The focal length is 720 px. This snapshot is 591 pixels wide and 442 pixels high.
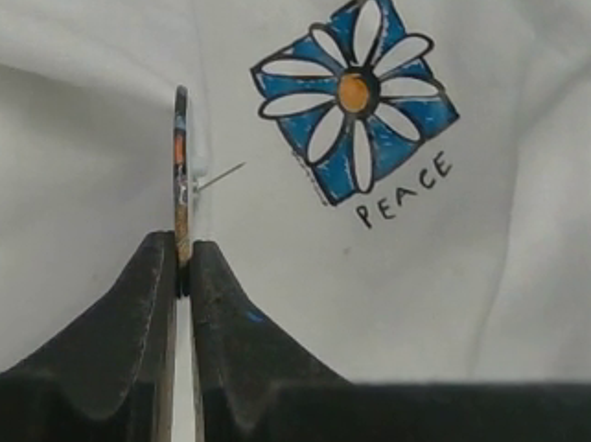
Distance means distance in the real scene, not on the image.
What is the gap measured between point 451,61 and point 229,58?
0.099 m

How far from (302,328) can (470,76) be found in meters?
0.133

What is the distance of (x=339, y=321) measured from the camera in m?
0.296

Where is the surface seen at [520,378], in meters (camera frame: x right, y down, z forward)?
(0.093, 0.066, 0.327)

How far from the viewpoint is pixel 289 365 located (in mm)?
85

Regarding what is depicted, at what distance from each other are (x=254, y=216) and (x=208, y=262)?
0.540 ft

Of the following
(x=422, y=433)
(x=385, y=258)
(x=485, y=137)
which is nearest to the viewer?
(x=422, y=433)

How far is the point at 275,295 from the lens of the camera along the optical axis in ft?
0.939

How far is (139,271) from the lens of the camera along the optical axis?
0.119 m

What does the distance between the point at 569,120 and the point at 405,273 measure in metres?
0.120

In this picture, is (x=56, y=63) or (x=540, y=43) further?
(x=540, y=43)

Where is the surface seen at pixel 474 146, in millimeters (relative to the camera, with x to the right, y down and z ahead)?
(77, -33, 328)

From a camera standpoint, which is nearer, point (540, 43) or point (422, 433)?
point (422, 433)

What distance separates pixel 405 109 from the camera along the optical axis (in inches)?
12.54

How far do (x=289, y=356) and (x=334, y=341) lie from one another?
0.208 m

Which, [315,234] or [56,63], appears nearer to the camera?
[56,63]

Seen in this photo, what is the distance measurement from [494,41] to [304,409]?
31.0 cm

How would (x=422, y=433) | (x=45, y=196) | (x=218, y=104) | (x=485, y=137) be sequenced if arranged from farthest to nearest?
(x=485, y=137)
(x=218, y=104)
(x=45, y=196)
(x=422, y=433)

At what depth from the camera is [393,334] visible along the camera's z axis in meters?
0.305

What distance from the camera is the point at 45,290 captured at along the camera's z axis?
232 millimetres

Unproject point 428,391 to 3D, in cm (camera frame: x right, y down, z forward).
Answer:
(0.6, 0.8, 3.6)

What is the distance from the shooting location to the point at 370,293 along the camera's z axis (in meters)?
0.304

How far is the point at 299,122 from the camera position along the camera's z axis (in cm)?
30.3
